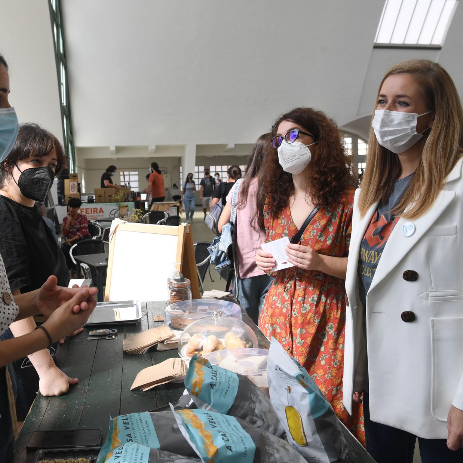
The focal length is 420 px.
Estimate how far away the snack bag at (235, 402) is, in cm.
81.4
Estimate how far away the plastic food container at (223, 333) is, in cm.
136.3
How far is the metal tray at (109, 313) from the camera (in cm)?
186.5
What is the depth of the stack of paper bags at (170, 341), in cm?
149.4
